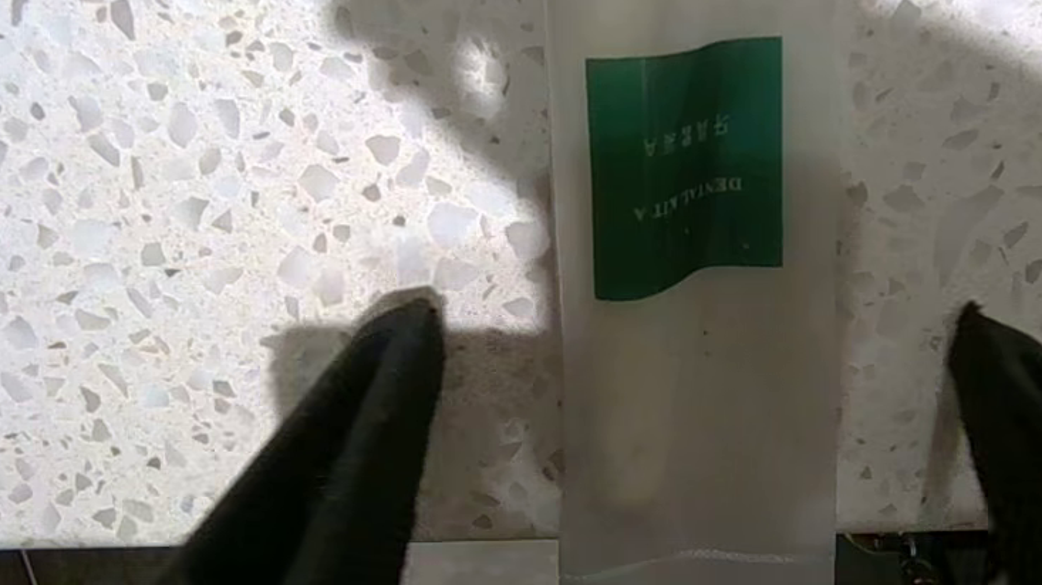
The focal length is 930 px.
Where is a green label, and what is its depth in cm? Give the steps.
Location: (687, 173)
Edges: (683, 53), (692, 272)
Apparent size = √((692 − 683)² + (272 − 53)²) = 219 px
Physical size ≈ 2.8 cm
Distance from the camera = focal length × physical size ÷ apparent size = 930 × 2.8 ÷ 219 = 11.9 cm
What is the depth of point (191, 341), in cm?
13.2
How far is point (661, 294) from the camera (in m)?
0.127
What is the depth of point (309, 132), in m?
0.119
